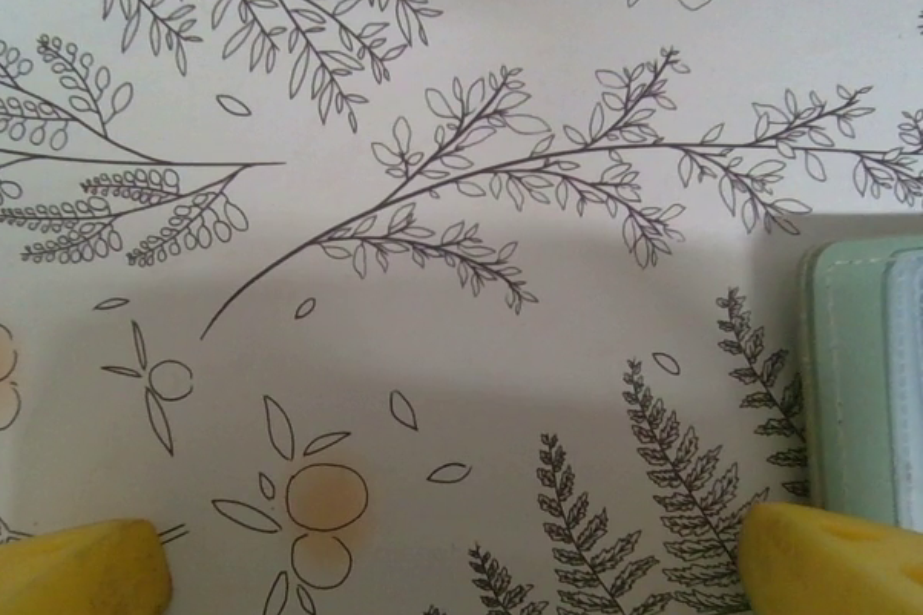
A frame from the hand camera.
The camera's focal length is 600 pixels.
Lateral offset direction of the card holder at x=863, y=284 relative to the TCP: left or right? right
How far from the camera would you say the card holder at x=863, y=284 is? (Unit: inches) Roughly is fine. 4 inches
